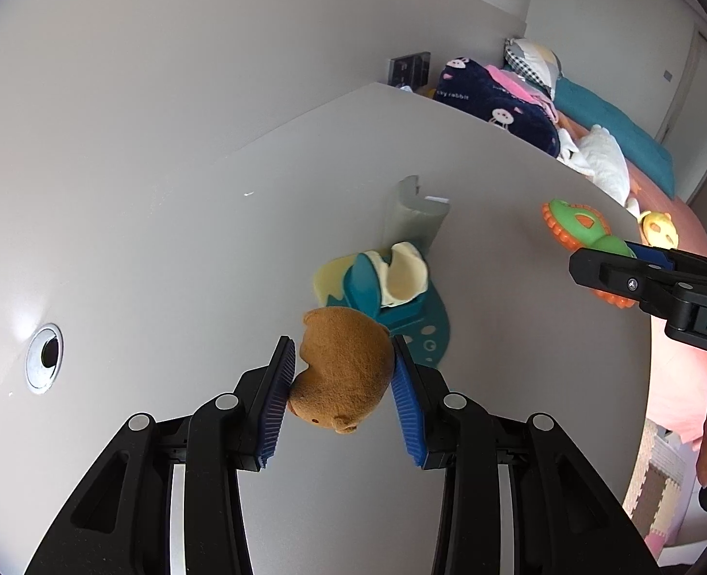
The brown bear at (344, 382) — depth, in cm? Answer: 9.4 centimeters
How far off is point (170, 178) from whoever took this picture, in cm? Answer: 23.2 centimeters
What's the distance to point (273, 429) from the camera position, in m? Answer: 0.079 meters
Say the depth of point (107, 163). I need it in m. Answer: 0.166 meters
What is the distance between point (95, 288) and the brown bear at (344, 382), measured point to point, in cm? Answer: 23.4 centimeters
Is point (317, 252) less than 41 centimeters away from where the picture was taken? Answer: yes
